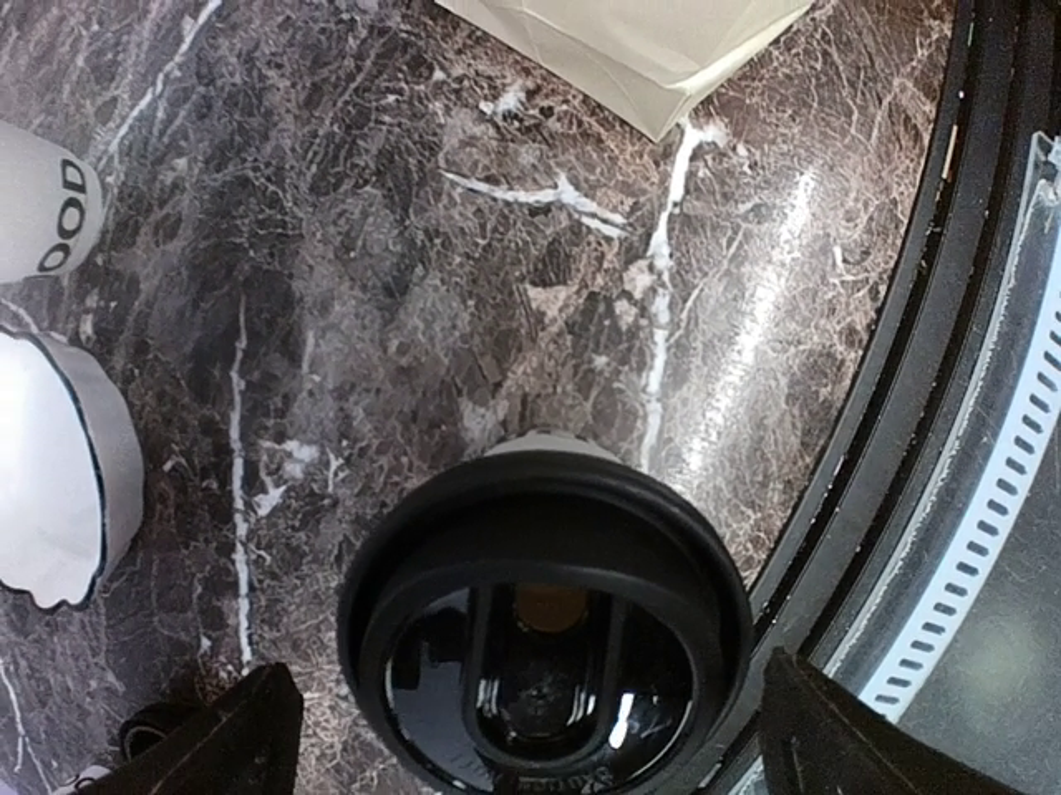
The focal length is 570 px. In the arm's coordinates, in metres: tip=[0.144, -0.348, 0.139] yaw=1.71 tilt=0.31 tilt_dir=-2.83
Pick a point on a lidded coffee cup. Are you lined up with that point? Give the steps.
Lidded coffee cup: pixel (547, 638)
Spot straight below the gripper: (532, 679)
Error right in the image ≈ 0.003 m
Error up in the image ≈ 0.010 m
Image right, in the arm's axes = (cos(yaw), sin(yaw)) = (cos(1.71), sin(1.71)) = (-0.139, 0.990)
Image up, in the arm's axes = (-sin(yaw), cos(yaw)) = (-0.990, -0.139)
Move = error right × image right + error up × image up = 0.003 × (-0.139, 0.990) + 0.010 × (-0.990, -0.139) = (-0.010, 0.002) m
Target = tip + move = (0.144, -0.348) + (-0.010, 0.002) = (0.134, -0.346) m
Distance to move = √((-0.010)² + 0.002²) = 0.010 m
Lined up (within 0.02 m)? 0.010 < 0.02, so yes
